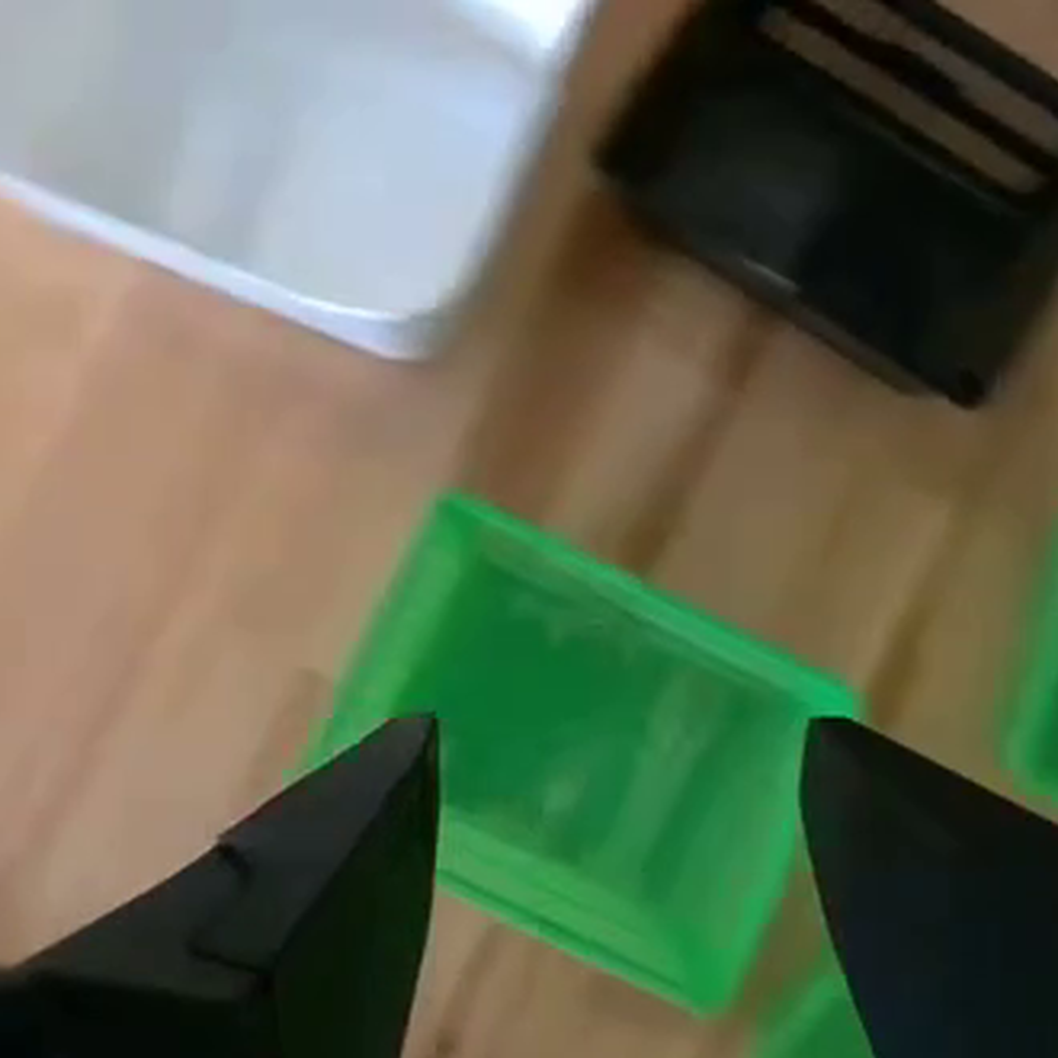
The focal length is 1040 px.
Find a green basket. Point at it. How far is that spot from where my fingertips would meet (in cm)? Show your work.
Where the fingertips would meet: pixel (642, 767), depth ~ 11.0 cm
Green basket: pixel (620, 710), depth ~ 38.6 cm
Ahead = object depth - fingertip depth = 38.6 - 11.0 = 27.6 cm
Right of the fingertips ~ 1.7 cm
Down from the fingertips ~ 2.7 cm
Distance = sqrt(ahead**2 + right**2 + down**2) = sqrt(27.6**2 + 1.7**2 + 2.7**2) = 27.8 cm
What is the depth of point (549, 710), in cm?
38.4
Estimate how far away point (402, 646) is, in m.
0.377
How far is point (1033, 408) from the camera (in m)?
0.399
